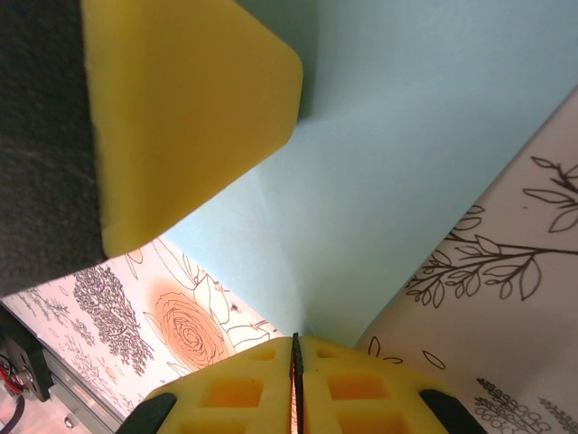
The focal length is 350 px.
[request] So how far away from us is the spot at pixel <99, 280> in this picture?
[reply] Approximately 15.5 cm
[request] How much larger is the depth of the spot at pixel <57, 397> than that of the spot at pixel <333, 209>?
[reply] Approximately 21.2 cm
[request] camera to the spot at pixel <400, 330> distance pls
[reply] Approximately 7.6 cm
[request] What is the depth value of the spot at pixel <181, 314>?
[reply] Approximately 12.5 cm
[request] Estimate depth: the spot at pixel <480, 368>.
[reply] Approximately 6.9 cm
